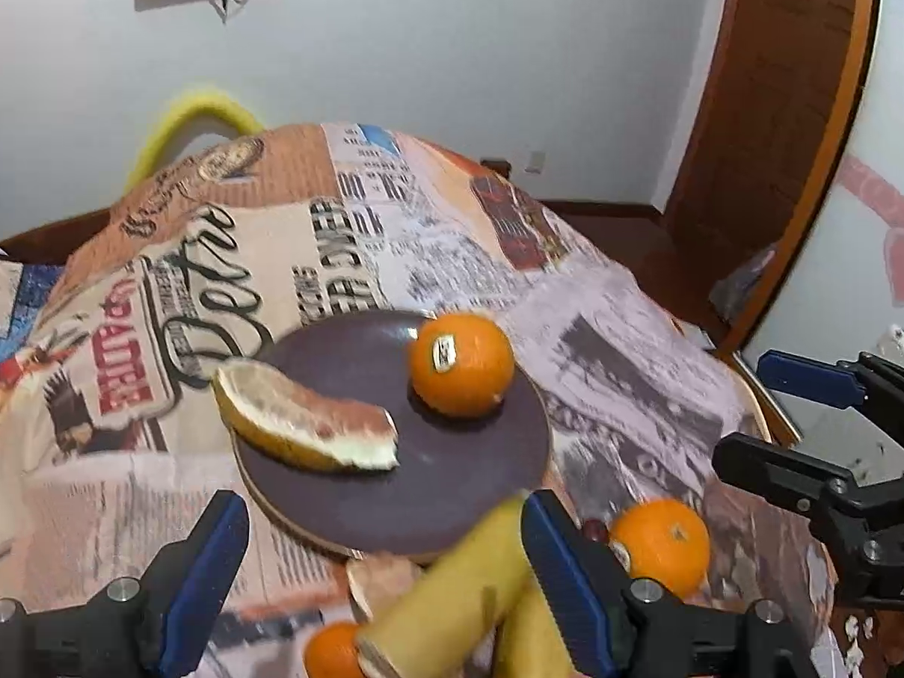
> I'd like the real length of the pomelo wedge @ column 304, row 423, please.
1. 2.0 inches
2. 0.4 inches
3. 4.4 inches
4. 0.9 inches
3
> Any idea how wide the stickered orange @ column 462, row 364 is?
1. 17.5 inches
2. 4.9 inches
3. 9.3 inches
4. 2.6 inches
4
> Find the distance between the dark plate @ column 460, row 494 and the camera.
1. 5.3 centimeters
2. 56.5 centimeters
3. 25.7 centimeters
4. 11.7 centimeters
3
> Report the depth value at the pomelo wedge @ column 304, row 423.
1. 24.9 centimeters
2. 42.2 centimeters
1
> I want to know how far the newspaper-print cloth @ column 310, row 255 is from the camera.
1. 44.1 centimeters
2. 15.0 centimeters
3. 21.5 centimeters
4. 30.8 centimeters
1
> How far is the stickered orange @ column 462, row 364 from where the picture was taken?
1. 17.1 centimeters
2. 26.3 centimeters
2
